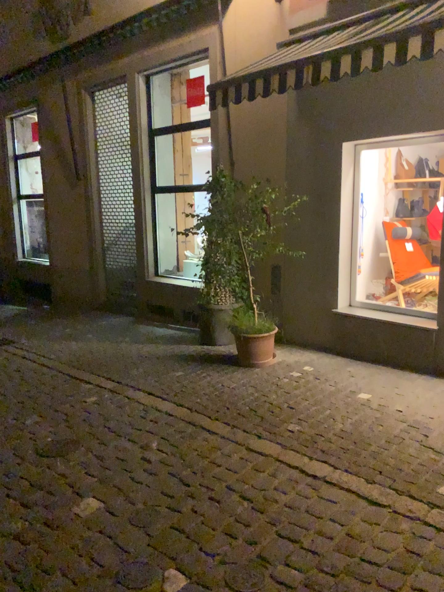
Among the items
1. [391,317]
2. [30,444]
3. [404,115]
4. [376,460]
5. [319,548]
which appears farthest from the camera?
[391,317]

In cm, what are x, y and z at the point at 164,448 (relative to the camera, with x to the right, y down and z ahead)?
(-39, 110, 341)

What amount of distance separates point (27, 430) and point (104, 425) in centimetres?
57

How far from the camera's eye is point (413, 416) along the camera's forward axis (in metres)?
3.65

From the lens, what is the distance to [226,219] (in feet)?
15.2

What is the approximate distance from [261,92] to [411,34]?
127 cm

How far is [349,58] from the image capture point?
343 cm

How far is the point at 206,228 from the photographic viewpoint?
4621 millimetres

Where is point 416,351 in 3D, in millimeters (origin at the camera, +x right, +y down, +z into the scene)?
(1850, 588, 4660)

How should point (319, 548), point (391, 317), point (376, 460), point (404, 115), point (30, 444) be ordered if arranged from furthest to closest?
point (391, 317), point (404, 115), point (30, 444), point (376, 460), point (319, 548)

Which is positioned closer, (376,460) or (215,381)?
(376,460)

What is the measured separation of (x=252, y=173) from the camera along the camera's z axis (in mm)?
4988

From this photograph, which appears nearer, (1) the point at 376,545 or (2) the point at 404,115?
(1) the point at 376,545

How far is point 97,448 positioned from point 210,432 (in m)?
0.81

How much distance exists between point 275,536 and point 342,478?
2.22 feet

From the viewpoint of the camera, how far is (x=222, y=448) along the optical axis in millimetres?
3379

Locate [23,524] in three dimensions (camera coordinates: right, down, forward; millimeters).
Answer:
(-1035, 1231, 2572)

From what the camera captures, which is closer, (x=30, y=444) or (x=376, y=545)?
(x=376, y=545)

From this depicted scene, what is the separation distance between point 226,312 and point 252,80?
2172 mm

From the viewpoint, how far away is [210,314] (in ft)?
16.4

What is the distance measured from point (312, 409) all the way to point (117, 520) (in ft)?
6.05

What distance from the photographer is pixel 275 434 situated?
354cm

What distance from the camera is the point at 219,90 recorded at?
4.48 meters
